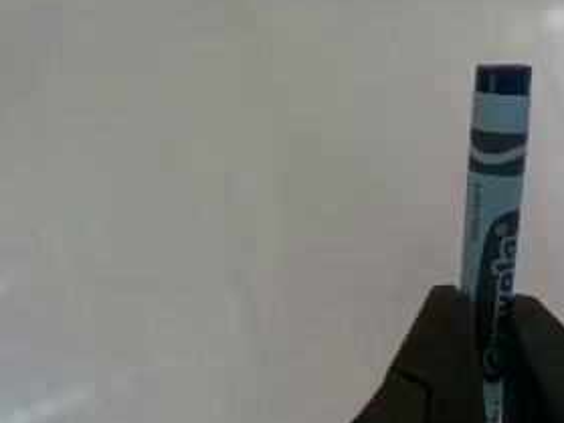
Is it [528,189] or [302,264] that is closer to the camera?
[528,189]

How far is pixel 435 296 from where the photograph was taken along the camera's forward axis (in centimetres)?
9.9

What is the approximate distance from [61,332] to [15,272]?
26 mm

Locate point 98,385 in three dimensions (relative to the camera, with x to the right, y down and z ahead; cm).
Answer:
(-5.8, 5.7, 22.8)

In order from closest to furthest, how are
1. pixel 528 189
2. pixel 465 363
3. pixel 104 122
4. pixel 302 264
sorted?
pixel 465 363 → pixel 528 189 → pixel 302 264 → pixel 104 122

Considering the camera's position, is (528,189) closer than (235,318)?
Yes

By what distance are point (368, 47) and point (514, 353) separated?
0.143m

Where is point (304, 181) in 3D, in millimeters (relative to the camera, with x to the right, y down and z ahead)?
(8, -10, 208)

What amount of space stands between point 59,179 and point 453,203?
0.432ft

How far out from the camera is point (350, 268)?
201 millimetres

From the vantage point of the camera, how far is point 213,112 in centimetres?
21.9

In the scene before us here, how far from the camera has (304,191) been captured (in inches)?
8.18

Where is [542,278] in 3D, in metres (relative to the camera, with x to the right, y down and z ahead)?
(0.077, 0.020, 0.181)

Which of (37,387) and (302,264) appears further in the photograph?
(37,387)

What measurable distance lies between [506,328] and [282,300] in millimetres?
127

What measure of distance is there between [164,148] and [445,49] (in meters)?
0.096

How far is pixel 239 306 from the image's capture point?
213mm

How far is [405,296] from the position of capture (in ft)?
0.641

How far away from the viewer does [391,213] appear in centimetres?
19.8

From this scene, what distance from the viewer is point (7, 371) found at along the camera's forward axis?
0.239 metres

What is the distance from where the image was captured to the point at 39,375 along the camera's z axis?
23.5cm

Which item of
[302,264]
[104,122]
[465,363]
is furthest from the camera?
[104,122]
